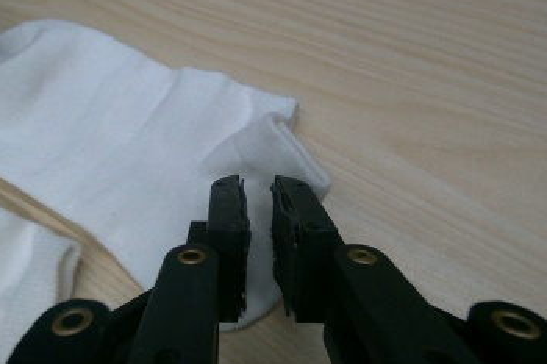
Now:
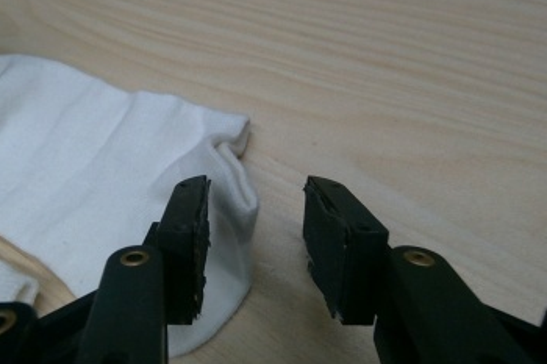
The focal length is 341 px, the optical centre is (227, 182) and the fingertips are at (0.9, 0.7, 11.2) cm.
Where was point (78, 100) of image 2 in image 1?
[119, 72]
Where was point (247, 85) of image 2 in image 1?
[286, 67]
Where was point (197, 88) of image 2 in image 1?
[236, 67]
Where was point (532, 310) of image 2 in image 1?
out of view
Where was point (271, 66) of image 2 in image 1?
[309, 50]
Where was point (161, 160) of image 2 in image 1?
[212, 136]
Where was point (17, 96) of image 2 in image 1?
[54, 62]
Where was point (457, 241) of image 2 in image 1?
[493, 226]
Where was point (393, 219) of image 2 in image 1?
[432, 203]
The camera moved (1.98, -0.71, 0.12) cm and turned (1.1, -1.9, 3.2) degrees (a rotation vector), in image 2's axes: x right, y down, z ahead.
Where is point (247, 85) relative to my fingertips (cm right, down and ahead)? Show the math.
Match in image 1: (286, 67)
Lens distortion: small
With the camera's turn undone = (286, 67) rotated by (-1.1, 1.9, -3.2) degrees = (291, 70)
Disparity in x = 291 − 247 = 44 px
Pixels from centre = 291 − 227 = 64 px
Depth = (focal length × move right − pixels from centre × move ahead) ÷ disparity = (341 × 1.98 − 64 × 0.12) ÷ 44 = (675.18 − 7.68) ÷ 44 = 667.5 ÷ 44 = 15.2 cm
Right of the camera = (x − centre x) × depth ÷ focal length = (247 − 227) × 15.2 ÷ 341 = 0.9 cm
Down from the camera = (y − centre y) × depth ÷ focal length = (85 − 182) × 15.2 ÷ 341 = -4.3 cm
From the fingertips = (right, down, depth) − fingertips = (0.9, -4.3, 15.2) − (0.9, 0.7, 11.2) = (0.0, -5.0, 4.0) cm
Would closing now pinch that exact spot? no
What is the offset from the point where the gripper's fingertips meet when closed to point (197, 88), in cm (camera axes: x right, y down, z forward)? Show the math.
Match in image 1: (236, 67)
Lens distortion: small
With the camera's turn undone = (236, 67) rotated by (-1.1, 1.9, -3.2) degrees = (241, 73)
Disparity in x = 241 − 197 = 44 px
Pixels from centre = 241 − 227 = 14 px
Depth = (focal length × move right − pixels from centre × move ahead) ÷ disparity = (341 × 1.98 − 14 × 0.12) ÷ 44 = (675.18 − 1.68) ÷ 44 = 673.5 ÷ 44 = 15.3 cm
Right of the camera = (x − centre x) × depth ÷ focal length = (197 − 227) × 15.3 ÷ 341 = -1.3 cm
Down from the camera = (y − centre y) × depth ÷ focal length = (88 − 182) × 15.3 ÷ 341 = -4.2 cm
From the fingertips = (right, down, depth) − fingertips = (-1.3, -4.2, 15.3) − (0.9, 0.7, 11.2) = (-2.2, -4.9, 4.1) cm
Would closing now pinch that exact spot? no
